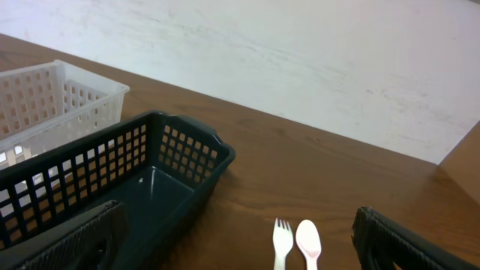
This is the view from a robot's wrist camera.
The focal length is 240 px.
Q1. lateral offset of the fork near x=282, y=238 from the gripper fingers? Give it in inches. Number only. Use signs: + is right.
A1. +2.2

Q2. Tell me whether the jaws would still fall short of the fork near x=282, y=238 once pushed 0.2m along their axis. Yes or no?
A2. No.

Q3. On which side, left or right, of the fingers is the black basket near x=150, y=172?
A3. left

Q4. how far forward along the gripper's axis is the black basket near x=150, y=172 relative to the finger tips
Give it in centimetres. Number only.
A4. 21.2

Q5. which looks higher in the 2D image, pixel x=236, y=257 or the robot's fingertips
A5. The robot's fingertips.

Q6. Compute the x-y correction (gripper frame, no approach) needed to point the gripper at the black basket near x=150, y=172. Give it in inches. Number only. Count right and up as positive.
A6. (-4.8, -4.6)

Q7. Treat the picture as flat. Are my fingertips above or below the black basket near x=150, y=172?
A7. Below.

